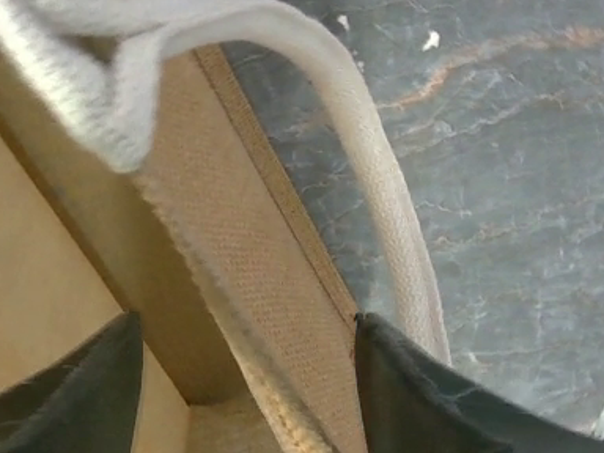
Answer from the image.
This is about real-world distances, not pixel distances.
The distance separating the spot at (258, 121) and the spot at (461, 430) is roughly 28 cm.
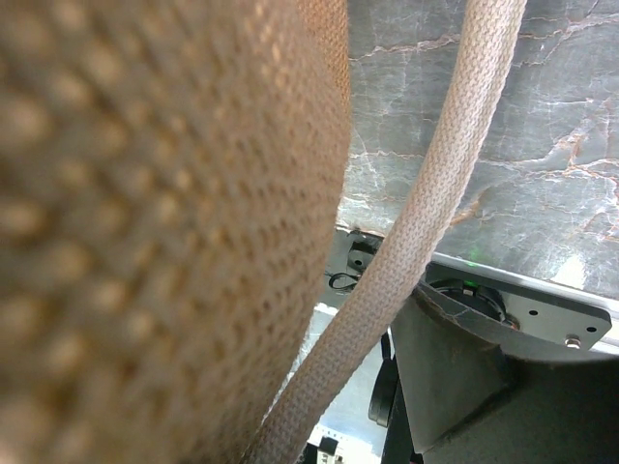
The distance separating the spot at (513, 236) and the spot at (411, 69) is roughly 14 cm.
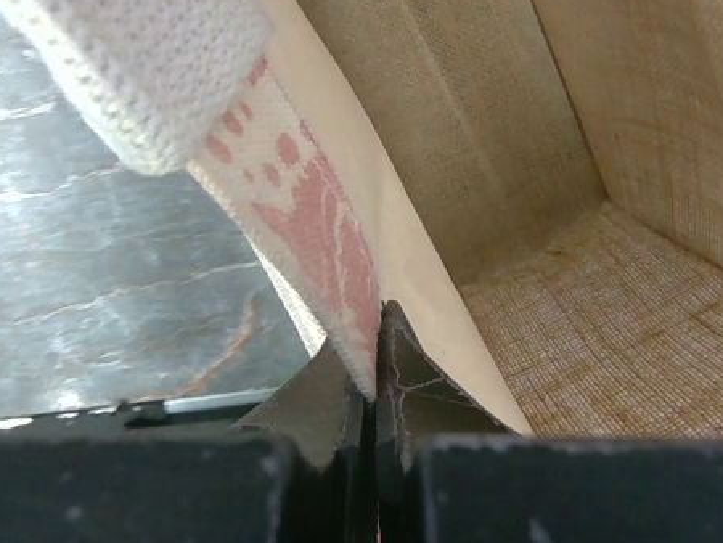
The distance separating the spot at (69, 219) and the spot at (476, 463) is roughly 33 cm.
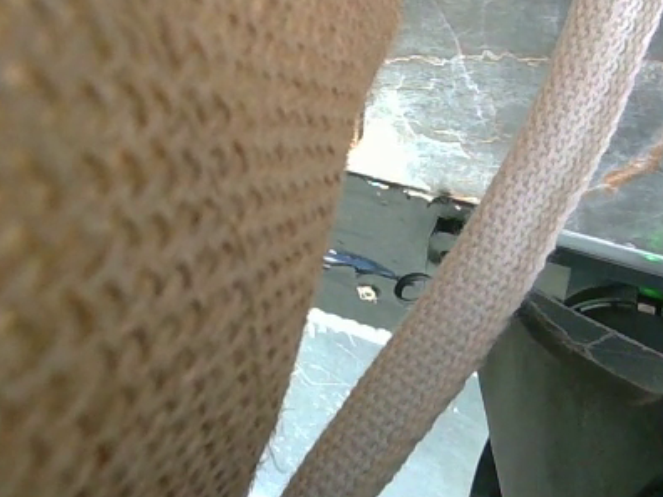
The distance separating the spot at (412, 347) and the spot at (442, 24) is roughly 18 cm.
